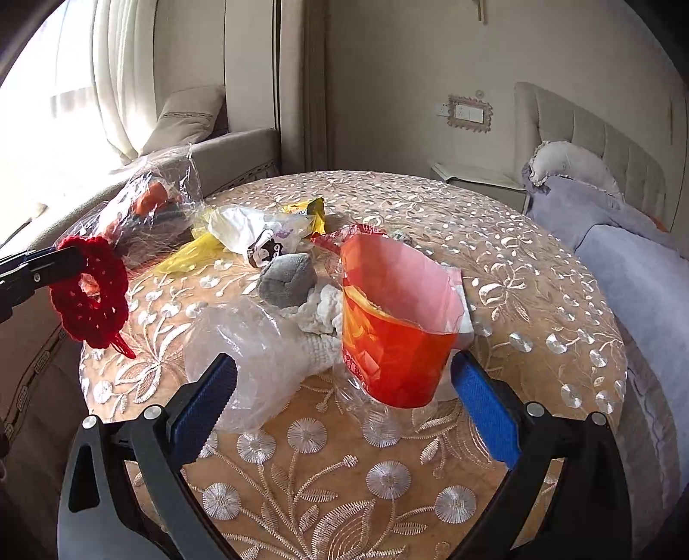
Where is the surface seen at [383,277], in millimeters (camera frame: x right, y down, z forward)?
(16, -2, 110)

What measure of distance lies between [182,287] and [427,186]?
534 millimetres

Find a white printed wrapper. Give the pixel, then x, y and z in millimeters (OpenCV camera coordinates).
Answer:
(259, 233), at (-88, -52, 265)

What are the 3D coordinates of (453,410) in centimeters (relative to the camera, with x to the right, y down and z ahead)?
(7.3, 8.5, 15.1)

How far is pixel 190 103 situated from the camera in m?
0.841

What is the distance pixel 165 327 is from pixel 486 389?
0.258 metres

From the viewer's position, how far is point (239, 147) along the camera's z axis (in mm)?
711

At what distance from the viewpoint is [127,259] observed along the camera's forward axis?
0.127 metres

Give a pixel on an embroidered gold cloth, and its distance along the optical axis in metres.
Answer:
(344, 474), 0.121 metres

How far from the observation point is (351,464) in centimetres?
12.6

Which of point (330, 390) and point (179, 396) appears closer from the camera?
point (179, 396)

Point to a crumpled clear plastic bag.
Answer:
(254, 345)

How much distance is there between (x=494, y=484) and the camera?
102 millimetres

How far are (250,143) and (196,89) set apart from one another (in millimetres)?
573

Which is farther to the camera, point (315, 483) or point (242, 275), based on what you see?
point (242, 275)

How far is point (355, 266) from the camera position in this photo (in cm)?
11.5

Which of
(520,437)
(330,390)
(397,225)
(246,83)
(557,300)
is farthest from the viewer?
(246,83)

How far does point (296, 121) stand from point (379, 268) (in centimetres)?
99.3

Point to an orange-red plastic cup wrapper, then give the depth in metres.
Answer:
(394, 331), 0.089 metres

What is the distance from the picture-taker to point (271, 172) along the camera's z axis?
37.63 inches

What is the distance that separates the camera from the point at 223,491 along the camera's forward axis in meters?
0.105
